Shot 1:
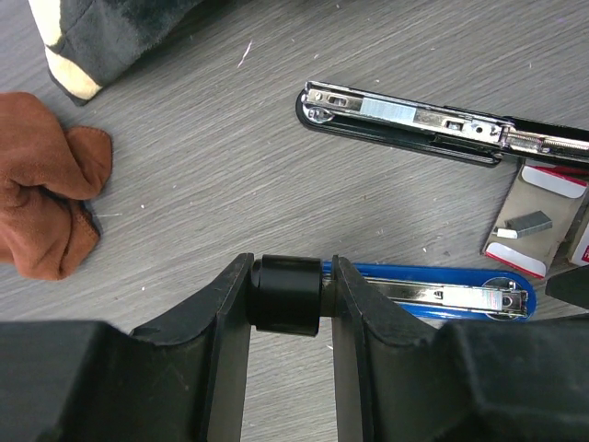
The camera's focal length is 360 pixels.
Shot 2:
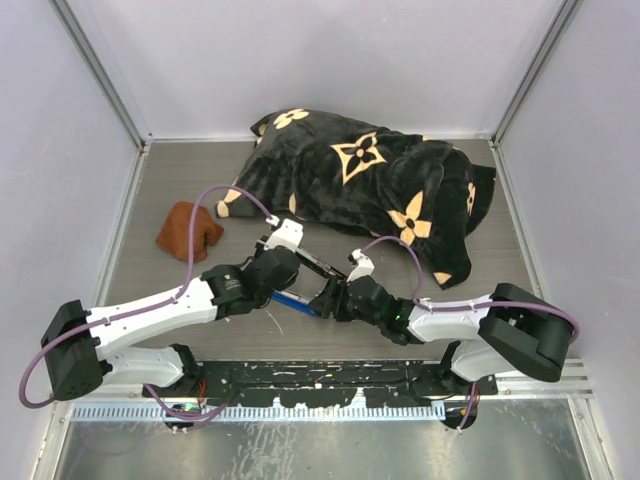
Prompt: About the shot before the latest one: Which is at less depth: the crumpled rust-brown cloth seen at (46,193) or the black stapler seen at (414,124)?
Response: The black stapler

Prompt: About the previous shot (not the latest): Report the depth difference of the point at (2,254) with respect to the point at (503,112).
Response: About 75 mm

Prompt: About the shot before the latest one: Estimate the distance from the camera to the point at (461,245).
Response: About 252 mm

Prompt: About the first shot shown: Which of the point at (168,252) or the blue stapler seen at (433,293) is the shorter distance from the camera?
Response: The blue stapler seen at (433,293)

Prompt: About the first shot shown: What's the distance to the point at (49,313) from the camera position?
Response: About 344 mm

